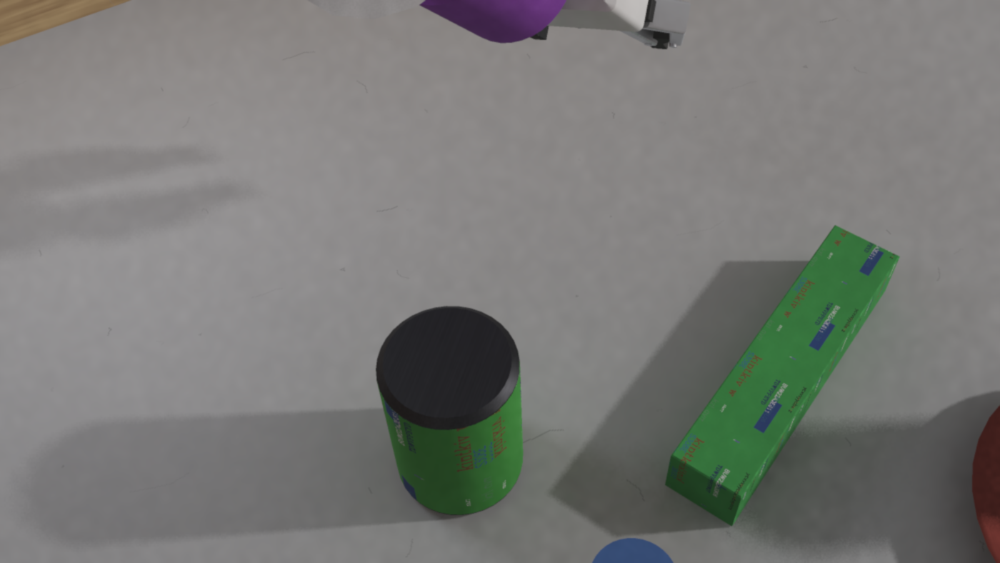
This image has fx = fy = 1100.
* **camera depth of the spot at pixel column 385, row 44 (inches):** 34
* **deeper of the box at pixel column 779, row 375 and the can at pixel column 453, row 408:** box
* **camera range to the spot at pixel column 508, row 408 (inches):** 22
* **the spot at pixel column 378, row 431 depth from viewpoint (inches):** 26
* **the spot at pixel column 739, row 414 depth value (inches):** 24
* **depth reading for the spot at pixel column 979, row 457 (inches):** 24
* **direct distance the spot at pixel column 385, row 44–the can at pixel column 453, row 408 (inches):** 16
